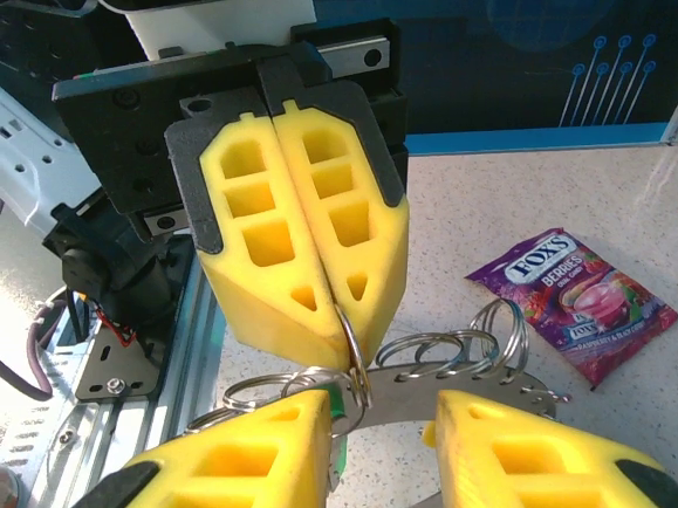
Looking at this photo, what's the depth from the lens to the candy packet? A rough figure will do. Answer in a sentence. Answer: The estimated depth of the candy packet from the camera is 44 centimetres.
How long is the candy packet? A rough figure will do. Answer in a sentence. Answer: The true length of the candy packet, not its pixel size, is 16 centimetres.
